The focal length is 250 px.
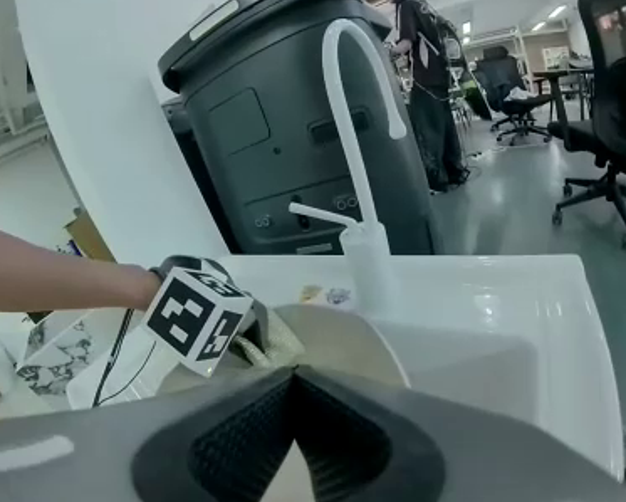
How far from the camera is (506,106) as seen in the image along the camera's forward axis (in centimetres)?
219.1

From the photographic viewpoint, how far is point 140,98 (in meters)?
0.459

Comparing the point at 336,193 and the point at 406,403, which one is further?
the point at 336,193

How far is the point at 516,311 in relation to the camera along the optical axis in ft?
0.790

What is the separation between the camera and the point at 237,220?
65.7cm

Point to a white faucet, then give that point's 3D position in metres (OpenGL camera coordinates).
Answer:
(344, 113), at (0.031, 0.129, -0.219)

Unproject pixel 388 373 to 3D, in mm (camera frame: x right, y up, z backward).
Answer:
(80, -128, -248)

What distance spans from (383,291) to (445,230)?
4.370 ft

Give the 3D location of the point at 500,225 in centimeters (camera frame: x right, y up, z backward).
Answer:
(108.5, 13.8, -128.6)

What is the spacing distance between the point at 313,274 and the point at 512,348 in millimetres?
316

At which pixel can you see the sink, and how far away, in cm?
(516, 314), 23.8 cm

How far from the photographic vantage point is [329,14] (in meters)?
0.361

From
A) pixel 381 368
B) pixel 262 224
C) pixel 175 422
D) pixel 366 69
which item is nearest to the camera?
pixel 175 422

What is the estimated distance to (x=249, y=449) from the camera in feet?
0.244

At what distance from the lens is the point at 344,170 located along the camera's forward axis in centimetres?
51.1

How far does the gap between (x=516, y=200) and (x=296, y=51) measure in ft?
5.527

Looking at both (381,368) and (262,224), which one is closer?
(381,368)

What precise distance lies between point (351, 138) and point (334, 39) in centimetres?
10.0

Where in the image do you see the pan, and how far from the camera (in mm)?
(346, 333), 326 mm

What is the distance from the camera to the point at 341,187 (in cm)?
53.0

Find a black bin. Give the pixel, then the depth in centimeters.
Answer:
(260, 131), 50.6 centimeters
